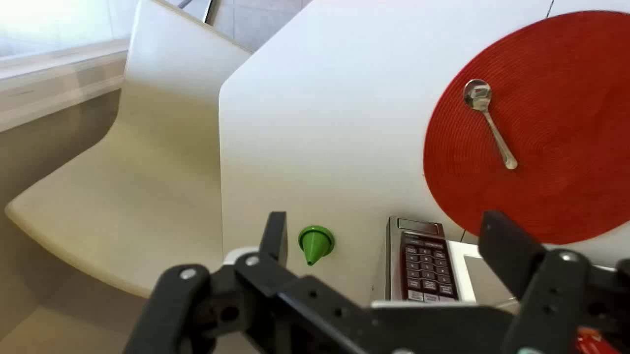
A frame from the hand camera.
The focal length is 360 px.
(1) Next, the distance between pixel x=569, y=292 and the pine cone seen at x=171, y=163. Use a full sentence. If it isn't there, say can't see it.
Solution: can't see it
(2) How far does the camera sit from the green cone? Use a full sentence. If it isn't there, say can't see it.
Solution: The range from the camera to the green cone is 26.4 inches.
